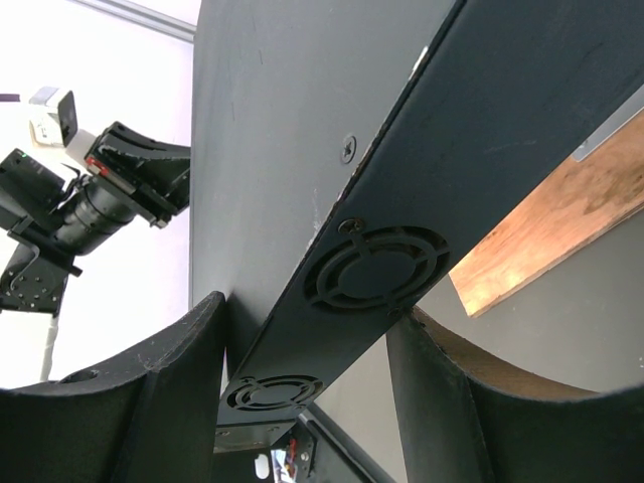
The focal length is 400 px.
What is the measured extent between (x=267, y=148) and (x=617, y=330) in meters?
0.321

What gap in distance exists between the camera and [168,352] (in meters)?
0.087

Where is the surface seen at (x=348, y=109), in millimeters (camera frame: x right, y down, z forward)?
(5, -26, 75)

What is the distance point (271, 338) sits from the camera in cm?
11.4

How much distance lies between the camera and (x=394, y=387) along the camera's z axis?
12.5 centimetres

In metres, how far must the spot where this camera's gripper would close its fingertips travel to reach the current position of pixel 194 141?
0.217

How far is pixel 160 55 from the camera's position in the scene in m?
0.852

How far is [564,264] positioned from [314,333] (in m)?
0.314

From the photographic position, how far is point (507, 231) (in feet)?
1.277

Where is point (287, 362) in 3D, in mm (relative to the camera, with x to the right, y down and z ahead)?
(-11, 39, 131)

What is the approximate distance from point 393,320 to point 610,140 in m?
0.307

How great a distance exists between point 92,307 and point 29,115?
0.640 meters

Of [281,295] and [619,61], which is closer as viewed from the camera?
[619,61]

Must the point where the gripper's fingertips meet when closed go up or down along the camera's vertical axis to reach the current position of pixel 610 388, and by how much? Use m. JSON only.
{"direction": "down", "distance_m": 0.092}

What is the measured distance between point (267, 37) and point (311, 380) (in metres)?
0.127

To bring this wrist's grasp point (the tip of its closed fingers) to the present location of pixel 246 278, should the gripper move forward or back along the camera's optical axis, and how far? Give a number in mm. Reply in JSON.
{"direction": "back", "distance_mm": 20}

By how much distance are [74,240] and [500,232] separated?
44.2 centimetres

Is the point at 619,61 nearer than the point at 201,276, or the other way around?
the point at 619,61

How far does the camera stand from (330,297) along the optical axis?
102mm

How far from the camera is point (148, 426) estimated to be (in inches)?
2.66

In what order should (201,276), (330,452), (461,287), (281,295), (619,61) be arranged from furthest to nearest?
(330,452)
(461,287)
(201,276)
(281,295)
(619,61)

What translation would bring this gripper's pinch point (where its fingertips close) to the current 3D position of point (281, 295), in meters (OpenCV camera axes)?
(-0.006, -0.008, -0.051)

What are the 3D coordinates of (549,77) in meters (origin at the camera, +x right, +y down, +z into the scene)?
(0.035, -0.026, 0.061)

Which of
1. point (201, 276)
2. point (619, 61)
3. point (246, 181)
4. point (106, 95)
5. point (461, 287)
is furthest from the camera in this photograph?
point (106, 95)

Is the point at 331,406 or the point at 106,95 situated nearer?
the point at 331,406

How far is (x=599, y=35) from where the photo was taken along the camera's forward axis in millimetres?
56

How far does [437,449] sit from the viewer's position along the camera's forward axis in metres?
0.082
